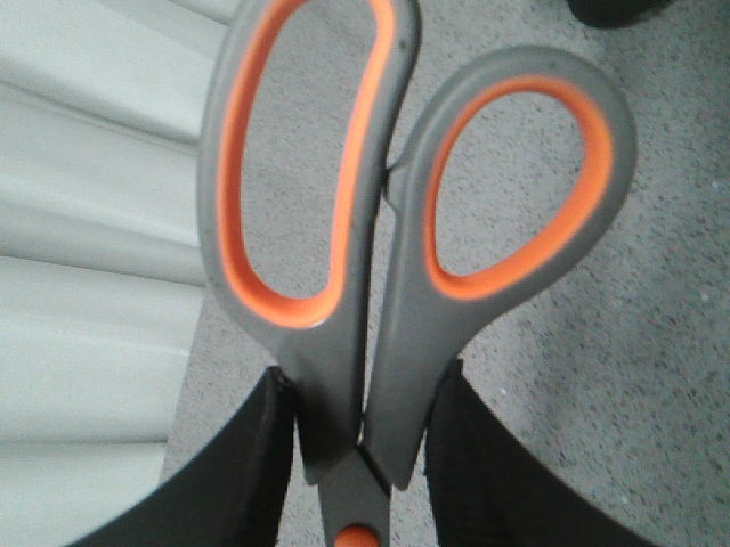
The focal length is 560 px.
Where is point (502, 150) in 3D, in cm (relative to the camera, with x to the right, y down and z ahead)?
(9.3, -6.8, 38.4)

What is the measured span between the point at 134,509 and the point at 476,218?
0.338 metres

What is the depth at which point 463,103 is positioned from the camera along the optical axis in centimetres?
8.8

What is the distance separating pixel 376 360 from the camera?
0.337 feet

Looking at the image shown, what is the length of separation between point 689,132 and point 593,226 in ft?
0.834

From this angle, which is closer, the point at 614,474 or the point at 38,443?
the point at 614,474

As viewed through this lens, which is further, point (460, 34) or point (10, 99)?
point (10, 99)

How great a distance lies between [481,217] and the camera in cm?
38.1

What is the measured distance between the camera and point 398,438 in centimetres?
10.7

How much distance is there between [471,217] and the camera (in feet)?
1.268

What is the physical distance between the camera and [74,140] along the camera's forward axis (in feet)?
1.632

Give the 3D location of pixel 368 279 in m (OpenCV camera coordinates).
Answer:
(0.001, 0.005, 0.101)

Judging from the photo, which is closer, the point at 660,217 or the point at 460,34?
the point at 660,217

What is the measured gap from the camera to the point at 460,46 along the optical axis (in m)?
0.437

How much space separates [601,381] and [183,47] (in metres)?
0.481

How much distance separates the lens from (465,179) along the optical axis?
0.398 m

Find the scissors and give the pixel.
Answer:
(389, 239)

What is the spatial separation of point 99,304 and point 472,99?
19.39 inches
